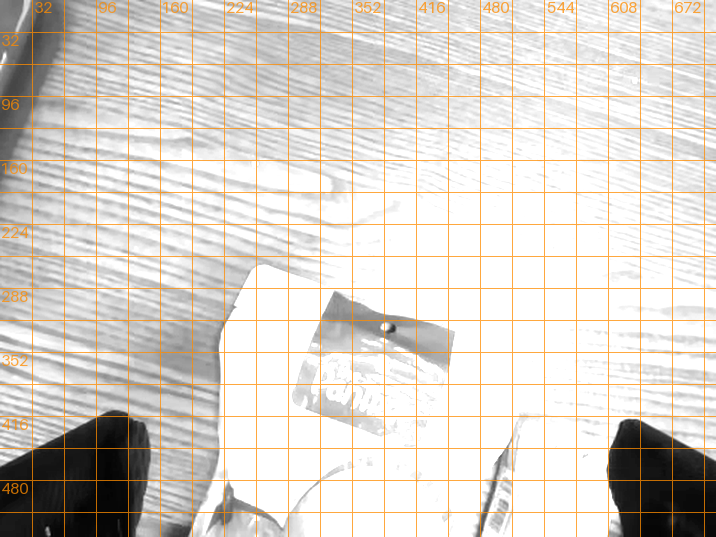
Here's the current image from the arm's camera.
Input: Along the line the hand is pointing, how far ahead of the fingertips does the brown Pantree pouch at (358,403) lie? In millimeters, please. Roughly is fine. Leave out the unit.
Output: 106
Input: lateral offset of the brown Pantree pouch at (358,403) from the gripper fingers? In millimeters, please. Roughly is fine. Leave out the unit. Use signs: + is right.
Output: -7
